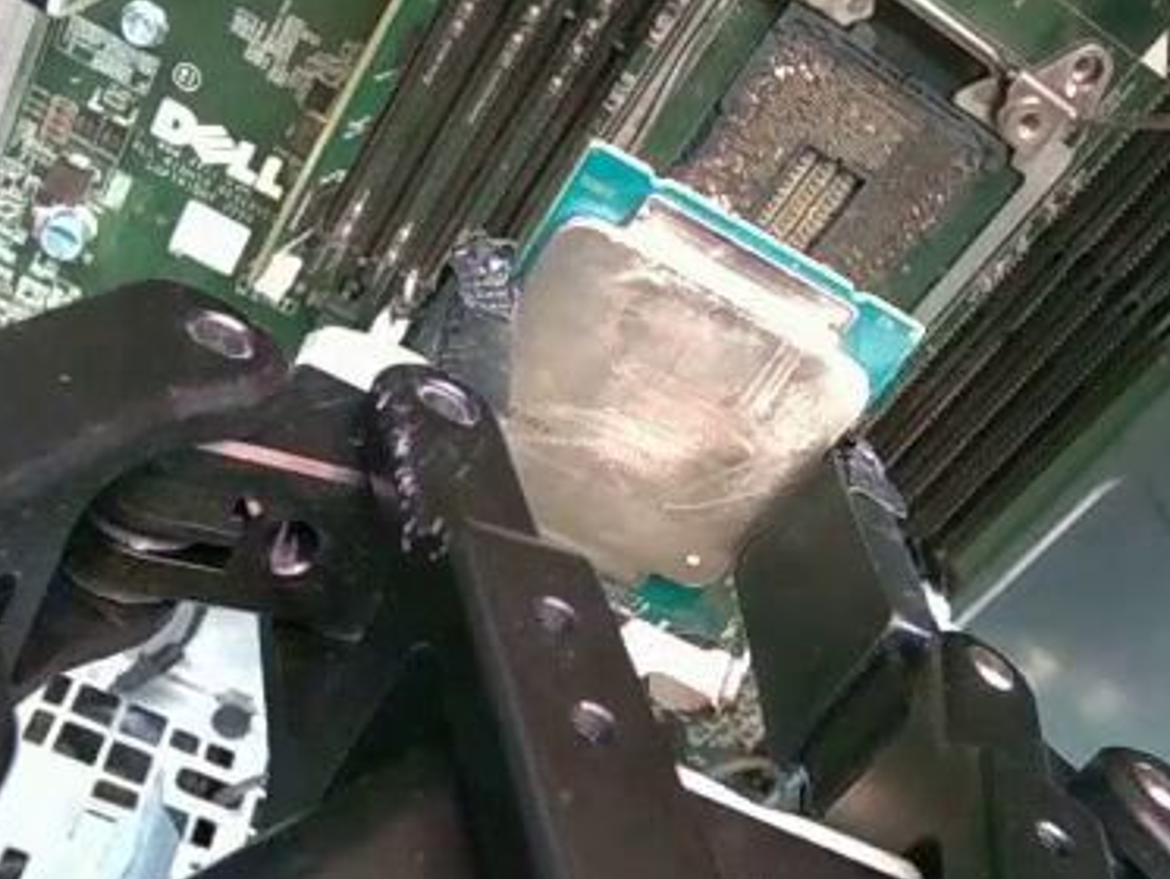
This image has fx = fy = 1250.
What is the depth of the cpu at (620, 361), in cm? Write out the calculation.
Physical size ≈ 4.0 cm
Edge pixels: (516, 299), (799, 469)
Size in the image = √((799 - 516)² + (469 - 299)²) = 330 px
Distance from the camera = focal length × physical size / size in the image = 1250 × 4.0 / 330 = 15.2 cm
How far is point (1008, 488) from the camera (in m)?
0.274
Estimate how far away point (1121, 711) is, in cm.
23.8
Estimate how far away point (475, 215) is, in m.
0.239
